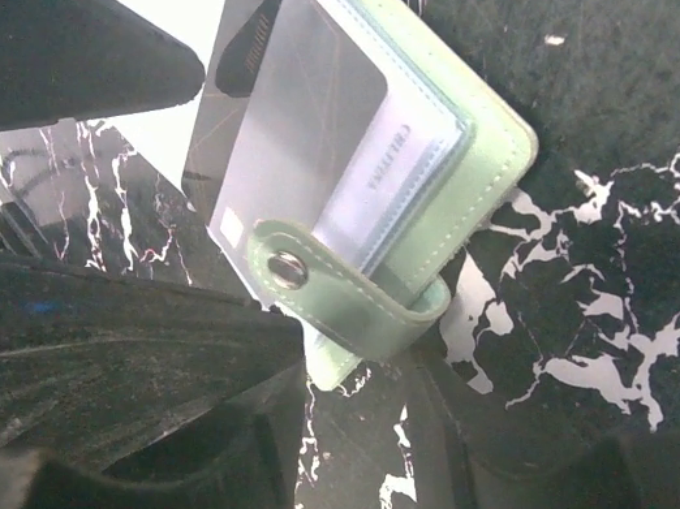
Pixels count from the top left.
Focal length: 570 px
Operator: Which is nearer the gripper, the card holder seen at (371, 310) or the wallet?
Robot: The card holder
